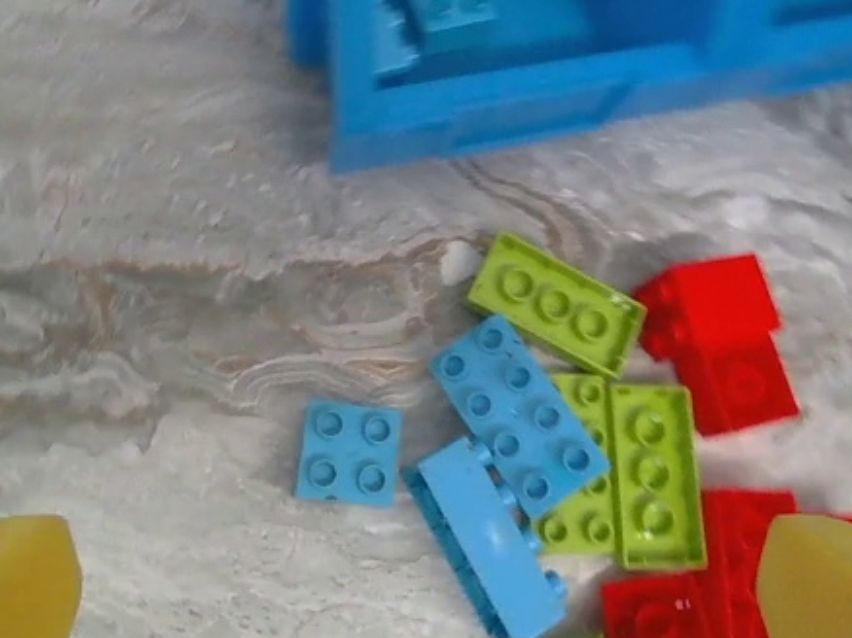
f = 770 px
1. Suppose this picture is shown in an ordinary, unmirrored preview. Does the small light blue brick at [353, 452] appear on the right or left side of the longer light blue brick at [518, 413]?
left
2. Which way should the wrist shift in the image, left or right, to go from hovering above the longer light blue brick at [518, 413] to hovering above the small light blue brick at [353, 452]?
left
